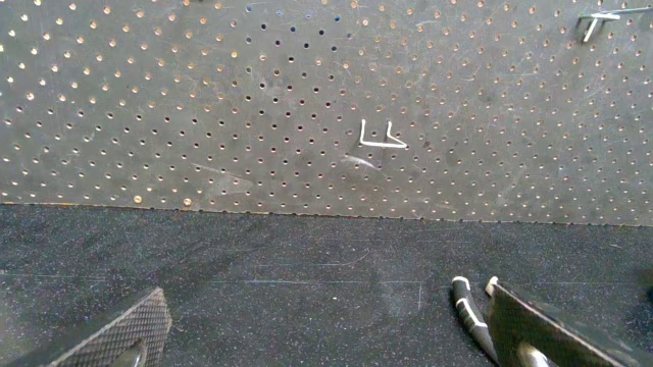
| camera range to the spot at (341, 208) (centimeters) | 38.6 |
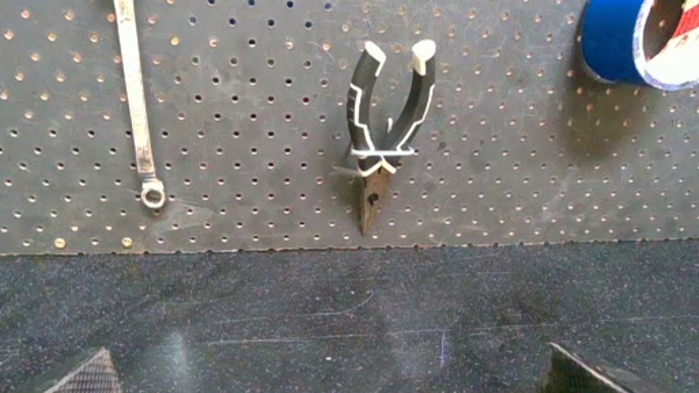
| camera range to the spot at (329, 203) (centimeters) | 36.9 |
